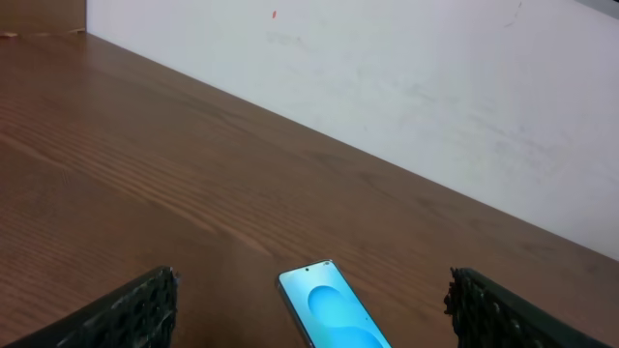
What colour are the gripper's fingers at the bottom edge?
Black.
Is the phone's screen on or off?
It's on.
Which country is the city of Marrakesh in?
Morocco.
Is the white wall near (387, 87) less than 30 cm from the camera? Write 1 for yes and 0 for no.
0
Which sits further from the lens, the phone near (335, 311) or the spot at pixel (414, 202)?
spot at pixel (414, 202)
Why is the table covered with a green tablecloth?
It isn't; it's bare brown wood.
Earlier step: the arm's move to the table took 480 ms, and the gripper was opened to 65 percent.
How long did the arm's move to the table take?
480 ms.
